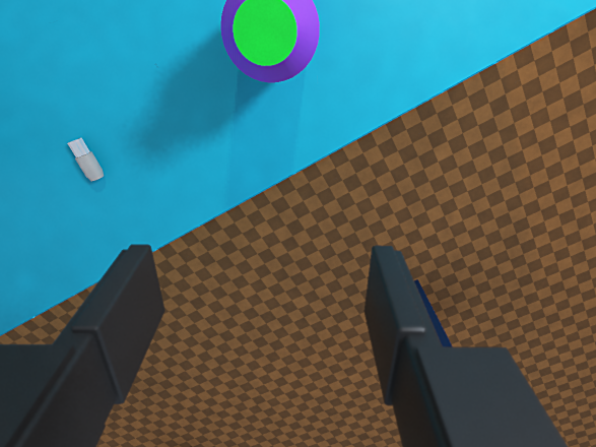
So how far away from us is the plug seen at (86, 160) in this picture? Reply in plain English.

It's about 1.2 ft away.

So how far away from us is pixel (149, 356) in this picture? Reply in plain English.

It's about 5.7 ft away.

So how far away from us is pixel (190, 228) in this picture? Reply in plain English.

It's about 1.3 ft away.

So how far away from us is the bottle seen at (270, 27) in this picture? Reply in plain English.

It's about 0.6 ft away.

